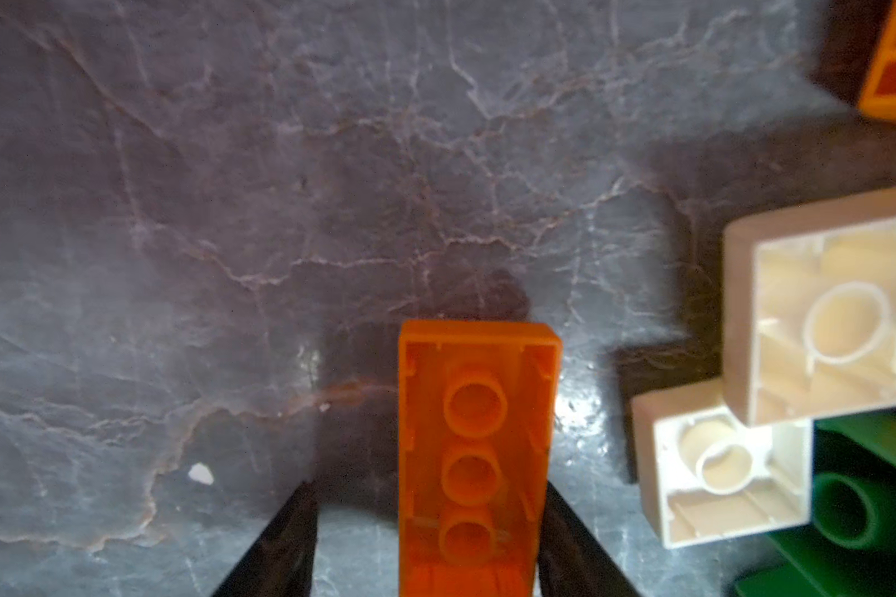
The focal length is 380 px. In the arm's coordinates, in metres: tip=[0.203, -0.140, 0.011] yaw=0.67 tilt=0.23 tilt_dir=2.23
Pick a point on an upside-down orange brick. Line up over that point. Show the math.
Upside-down orange brick: at (474, 460)
Where the gripper would land: (424, 500)
Error right in the picture ≈ 0.011 m
Error up in the picture ≈ 0.018 m
Picture right, in the arm's axes = (cos(yaw), sin(yaw)) = (cos(0.67), sin(0.67)) = (0.784, 0.621)
Picture up, in the arm's axes = (-sin(yaw), cos(yaw)) = (-0.621, 0.784)
Move = error right * picture right + error up * picture up = 0.011 * (0.784, 0.621) + 0.018 * (-0.621, 0.784) = (-0.003, 0.021) m
New position = tip + move = (0.203, -0.140) + (-0.003, 0.021) = (0.200, -0.119) m
Distance to move = sqrt((-0.003)^2 + 0.021^2) = 0.021 m
Lined up before moving (within 0.02 m)? 0.021 >= 0.02, so no
